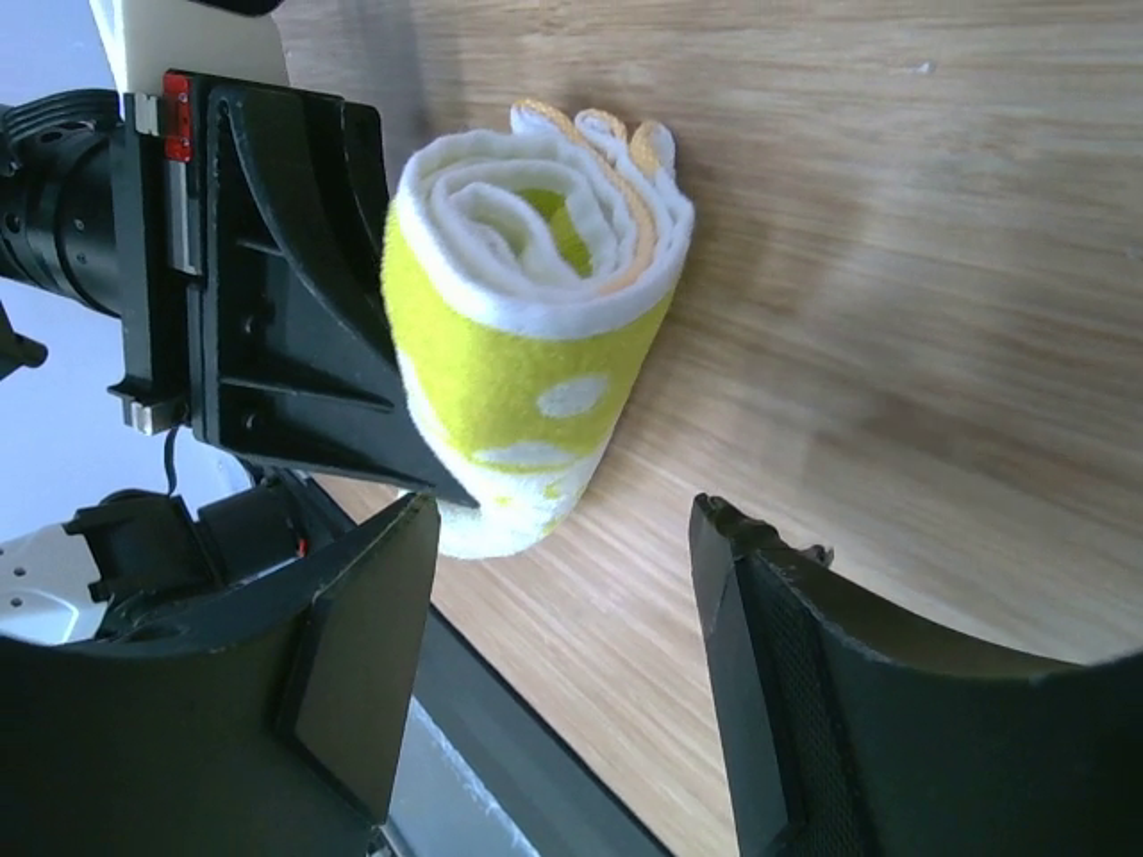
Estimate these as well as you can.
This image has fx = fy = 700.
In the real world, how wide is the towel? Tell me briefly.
That'd be about 5.4 cm.
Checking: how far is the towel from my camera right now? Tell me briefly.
Roughly 13.5 cm.
